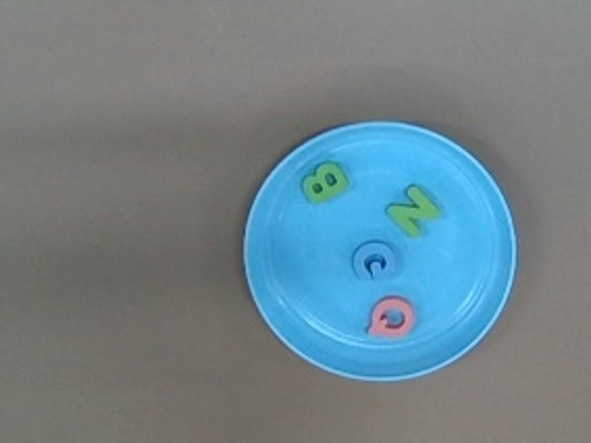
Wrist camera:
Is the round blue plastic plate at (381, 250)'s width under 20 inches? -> Yes.
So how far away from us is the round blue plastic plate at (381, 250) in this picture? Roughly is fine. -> 24 inches.
